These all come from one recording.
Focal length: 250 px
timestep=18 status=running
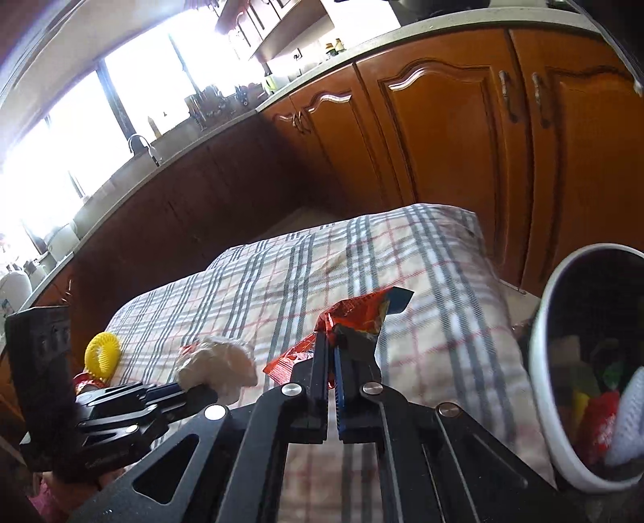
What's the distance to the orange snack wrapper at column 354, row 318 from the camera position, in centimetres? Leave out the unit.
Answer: 12.2
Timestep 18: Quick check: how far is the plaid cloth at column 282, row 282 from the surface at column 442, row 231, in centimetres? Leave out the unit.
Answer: 19.2
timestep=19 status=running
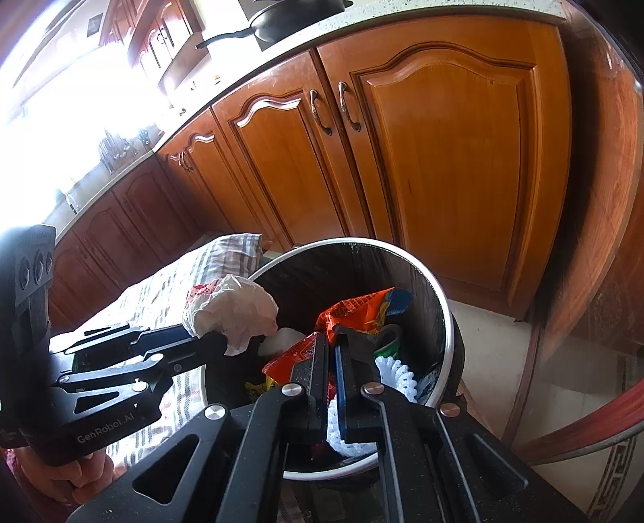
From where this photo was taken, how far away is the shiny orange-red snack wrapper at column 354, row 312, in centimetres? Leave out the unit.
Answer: 12.3
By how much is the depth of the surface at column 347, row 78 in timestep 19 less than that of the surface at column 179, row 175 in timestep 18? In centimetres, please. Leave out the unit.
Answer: 76.7
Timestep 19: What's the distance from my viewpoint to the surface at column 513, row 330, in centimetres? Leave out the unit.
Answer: 55.1
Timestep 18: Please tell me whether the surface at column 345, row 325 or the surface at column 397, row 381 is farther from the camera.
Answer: surface at column 397, row 381
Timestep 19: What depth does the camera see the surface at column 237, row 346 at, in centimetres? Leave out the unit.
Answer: 14.9
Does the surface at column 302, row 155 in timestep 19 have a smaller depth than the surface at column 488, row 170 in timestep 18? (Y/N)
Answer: N
